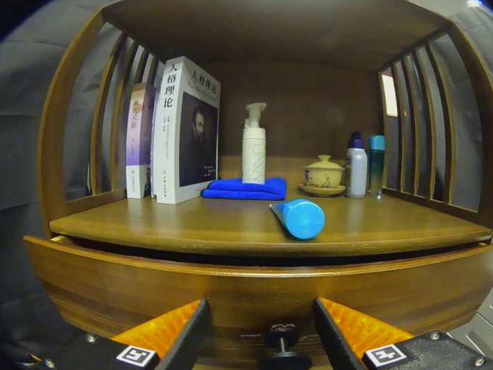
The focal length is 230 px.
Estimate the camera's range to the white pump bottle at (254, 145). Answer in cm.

39.4 centimeters.

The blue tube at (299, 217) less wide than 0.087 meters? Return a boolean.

True

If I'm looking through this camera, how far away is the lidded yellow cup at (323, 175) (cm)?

38.6 centimeters.

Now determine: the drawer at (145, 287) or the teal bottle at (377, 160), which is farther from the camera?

The teal bottle.

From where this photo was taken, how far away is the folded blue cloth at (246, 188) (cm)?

36.7 centimeters.

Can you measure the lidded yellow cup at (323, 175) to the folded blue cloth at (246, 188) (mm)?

139 millimeters.

